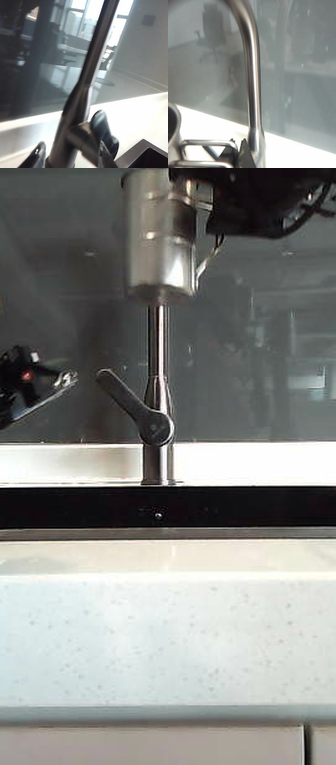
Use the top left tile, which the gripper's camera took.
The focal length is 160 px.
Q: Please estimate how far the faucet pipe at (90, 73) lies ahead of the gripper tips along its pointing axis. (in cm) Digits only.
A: 14
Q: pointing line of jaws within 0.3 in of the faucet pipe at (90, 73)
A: no
